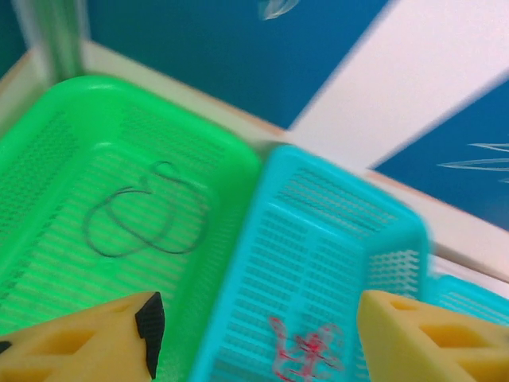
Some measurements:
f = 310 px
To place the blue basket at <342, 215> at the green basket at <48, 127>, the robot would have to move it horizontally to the left in the image.
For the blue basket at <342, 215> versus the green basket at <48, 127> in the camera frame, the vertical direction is down.
